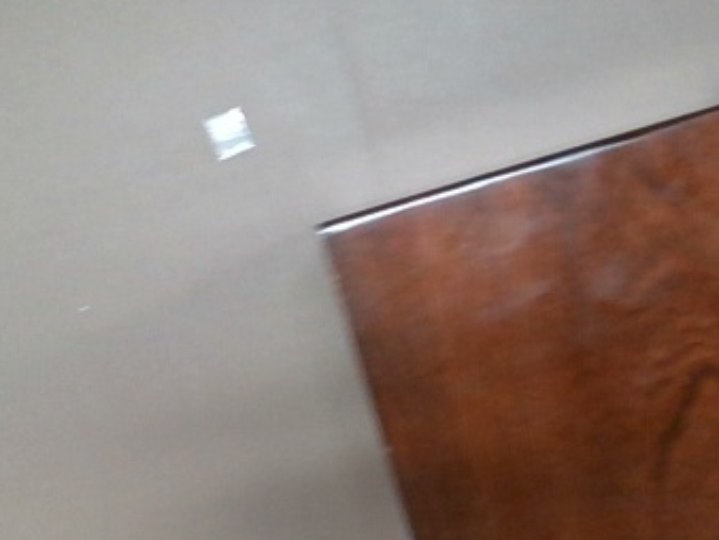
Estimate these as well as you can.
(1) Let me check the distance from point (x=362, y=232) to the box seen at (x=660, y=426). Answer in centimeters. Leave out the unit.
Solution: 16.9
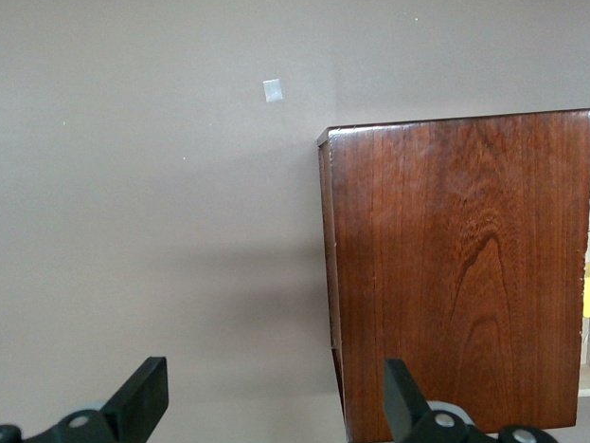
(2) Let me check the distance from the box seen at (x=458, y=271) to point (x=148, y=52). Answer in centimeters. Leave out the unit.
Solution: 50.6
